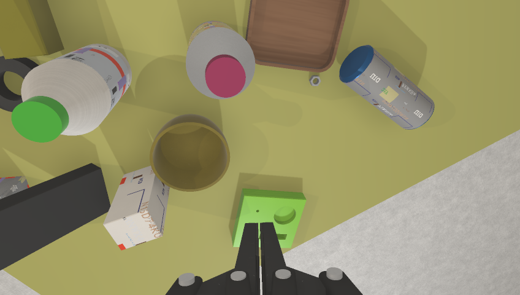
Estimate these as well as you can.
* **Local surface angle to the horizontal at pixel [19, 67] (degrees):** 0°
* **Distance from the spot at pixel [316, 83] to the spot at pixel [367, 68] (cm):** 7.0 cm
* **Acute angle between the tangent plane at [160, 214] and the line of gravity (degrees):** 0°
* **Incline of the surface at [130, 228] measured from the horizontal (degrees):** 0°
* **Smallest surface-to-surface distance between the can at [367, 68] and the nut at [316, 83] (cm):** 2.4 cm
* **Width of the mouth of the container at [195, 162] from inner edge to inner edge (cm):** 9.0 cm
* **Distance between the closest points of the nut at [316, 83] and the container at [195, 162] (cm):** 13.4 cm
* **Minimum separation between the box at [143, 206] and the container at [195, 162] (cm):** 0.5 cm
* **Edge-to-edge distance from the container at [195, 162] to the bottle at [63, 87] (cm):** 5.6 cm
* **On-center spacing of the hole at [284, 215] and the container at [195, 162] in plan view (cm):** 18.3 cm
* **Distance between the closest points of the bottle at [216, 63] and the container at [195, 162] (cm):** 5.1 cm
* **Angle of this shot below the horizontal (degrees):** 62°
